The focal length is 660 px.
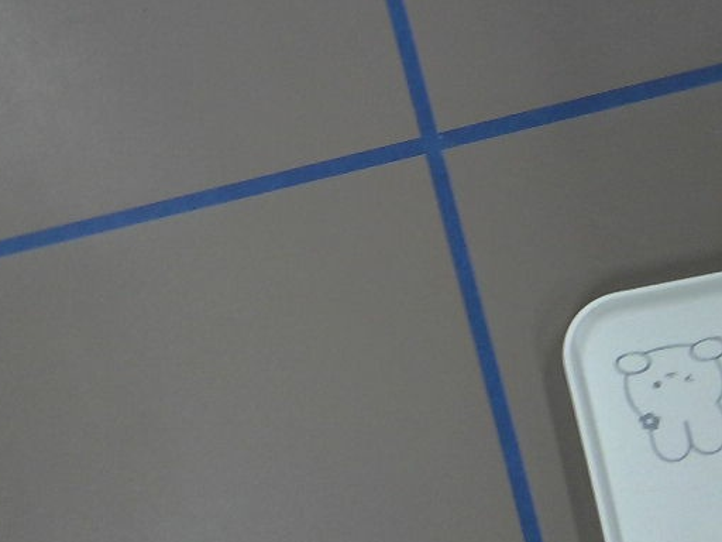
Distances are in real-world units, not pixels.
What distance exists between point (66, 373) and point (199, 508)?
0.11 m

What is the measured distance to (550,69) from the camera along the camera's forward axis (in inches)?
14.53

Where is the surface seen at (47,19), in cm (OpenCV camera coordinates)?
(-19.0, -15.2, 39.2)

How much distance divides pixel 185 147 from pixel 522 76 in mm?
200

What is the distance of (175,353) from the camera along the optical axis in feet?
1.27

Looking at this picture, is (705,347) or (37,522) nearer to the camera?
(705,347)

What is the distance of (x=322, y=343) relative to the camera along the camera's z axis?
1.251 feet

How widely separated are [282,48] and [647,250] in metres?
0.24

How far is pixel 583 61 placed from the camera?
1.206 ft

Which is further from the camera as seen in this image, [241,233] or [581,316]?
[241,233]

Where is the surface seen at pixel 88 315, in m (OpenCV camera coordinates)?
(-0.163, 0.026, 0.392)

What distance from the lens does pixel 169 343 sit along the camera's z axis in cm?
38.8

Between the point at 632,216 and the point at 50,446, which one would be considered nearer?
the point at 632,216

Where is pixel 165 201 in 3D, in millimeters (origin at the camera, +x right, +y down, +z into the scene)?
(-116, -41, 388)

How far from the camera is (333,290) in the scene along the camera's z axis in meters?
0.38

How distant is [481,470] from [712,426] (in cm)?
12.9

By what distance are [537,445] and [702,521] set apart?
0.10m

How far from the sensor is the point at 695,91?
0.36 metres

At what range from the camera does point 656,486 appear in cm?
36.4

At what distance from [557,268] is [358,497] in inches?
6.80

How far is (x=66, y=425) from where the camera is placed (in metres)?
0.39
